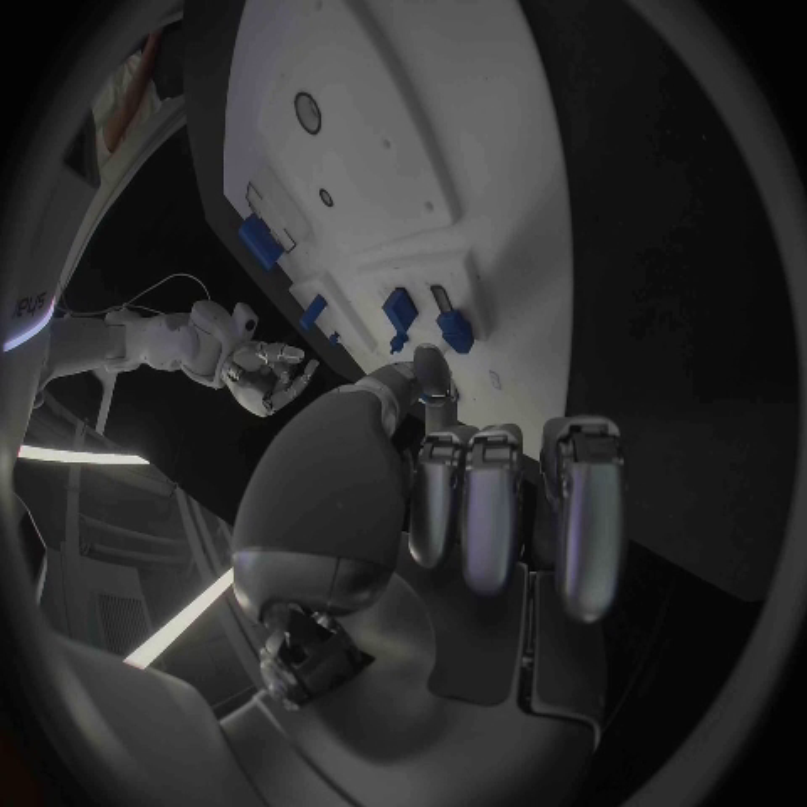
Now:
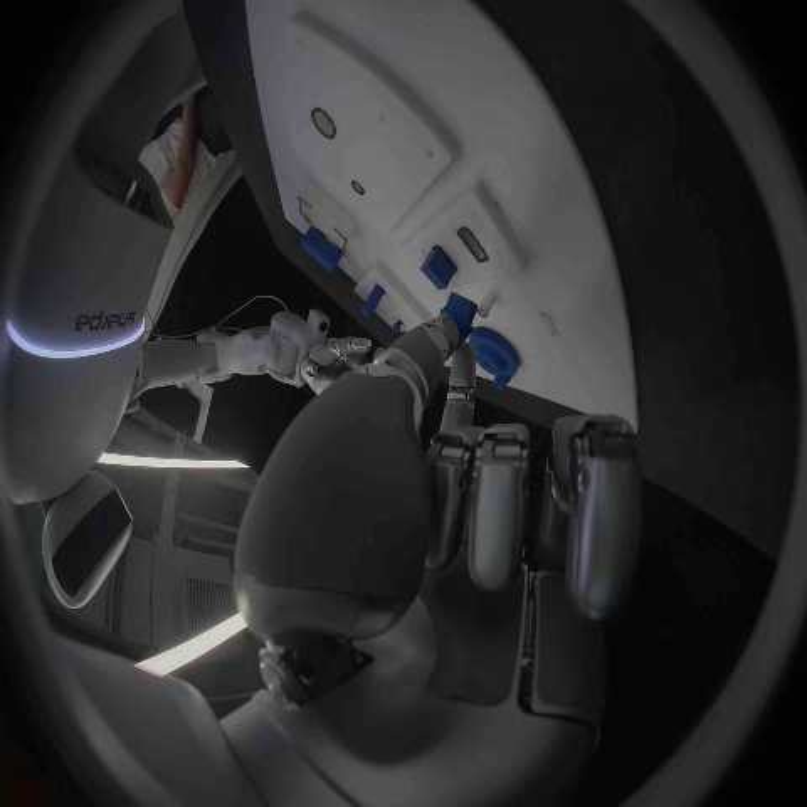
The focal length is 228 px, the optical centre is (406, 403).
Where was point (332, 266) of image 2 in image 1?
[270, 262]
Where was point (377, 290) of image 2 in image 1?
[319, 300]
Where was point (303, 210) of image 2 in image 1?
[250, 197]
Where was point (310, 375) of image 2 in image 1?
[232, 380]
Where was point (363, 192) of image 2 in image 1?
[332, 205]
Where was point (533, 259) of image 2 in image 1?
[498, 331]
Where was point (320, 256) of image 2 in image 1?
[258, 248]
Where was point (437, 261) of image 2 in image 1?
[401, 303]
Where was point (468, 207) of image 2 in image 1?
[450, 271]
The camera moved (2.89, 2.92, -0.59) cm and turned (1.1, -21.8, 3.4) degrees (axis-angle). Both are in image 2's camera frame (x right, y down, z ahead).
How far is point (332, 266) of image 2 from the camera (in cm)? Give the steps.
In image 1: (270, 262)
Lens distortion: too large to triangulate
Depth by eye ≈ 28.9 cm
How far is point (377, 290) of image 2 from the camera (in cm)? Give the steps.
In image 1: (319, 300)
Lens distortion: too large to triangulate
Depth by eye ≈ 28.1 cm
